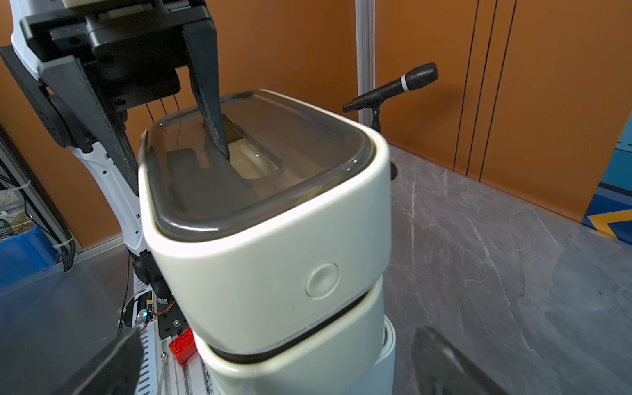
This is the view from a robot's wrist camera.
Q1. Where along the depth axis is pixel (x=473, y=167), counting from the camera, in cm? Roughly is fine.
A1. About 80 cm from the camera.

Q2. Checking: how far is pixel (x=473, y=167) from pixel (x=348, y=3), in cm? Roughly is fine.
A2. Around 58 cm.

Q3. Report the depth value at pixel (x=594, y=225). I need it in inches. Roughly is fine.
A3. I'd estimate 25 in.

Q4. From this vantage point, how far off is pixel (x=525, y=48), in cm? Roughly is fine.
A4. Depth: 61 cm.

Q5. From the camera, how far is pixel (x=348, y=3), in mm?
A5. It's about 850 mm away.

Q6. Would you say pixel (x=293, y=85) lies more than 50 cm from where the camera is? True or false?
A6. true

